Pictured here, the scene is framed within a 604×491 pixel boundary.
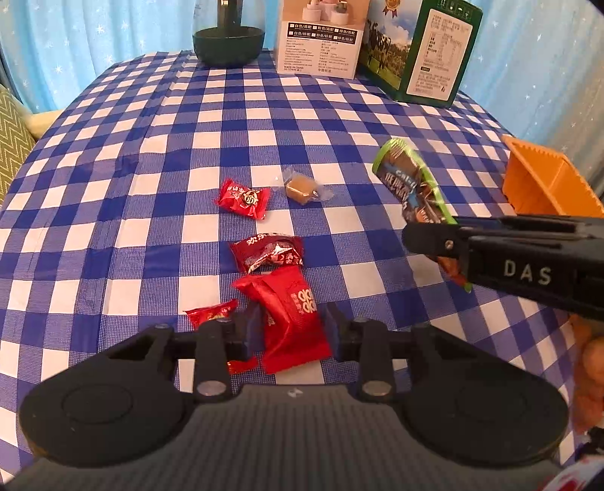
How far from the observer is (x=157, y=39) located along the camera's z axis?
58.9 centimetres

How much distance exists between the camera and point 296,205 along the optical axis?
0.750 ft

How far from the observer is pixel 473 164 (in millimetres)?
309

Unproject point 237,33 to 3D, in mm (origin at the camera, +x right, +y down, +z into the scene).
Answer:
(-97, -347, 378)

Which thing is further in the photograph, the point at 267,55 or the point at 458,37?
the point at 267,55

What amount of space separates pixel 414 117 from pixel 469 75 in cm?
52.9

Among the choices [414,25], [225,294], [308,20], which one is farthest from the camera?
[308,20]

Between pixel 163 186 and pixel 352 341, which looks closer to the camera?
pixel 352 341

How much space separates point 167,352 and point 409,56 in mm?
441

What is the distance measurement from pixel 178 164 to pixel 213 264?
0.378 feet

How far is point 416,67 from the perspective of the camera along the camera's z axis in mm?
338

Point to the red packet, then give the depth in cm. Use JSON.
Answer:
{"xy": [292, 321], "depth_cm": 13.9}

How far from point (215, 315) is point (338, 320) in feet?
0.25

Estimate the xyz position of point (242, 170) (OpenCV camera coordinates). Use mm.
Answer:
(-47, -61, 245)

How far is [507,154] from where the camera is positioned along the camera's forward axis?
349mm

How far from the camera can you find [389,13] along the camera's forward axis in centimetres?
31.9

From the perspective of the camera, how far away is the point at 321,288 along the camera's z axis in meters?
0.19

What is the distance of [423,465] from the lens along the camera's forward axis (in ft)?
0.12
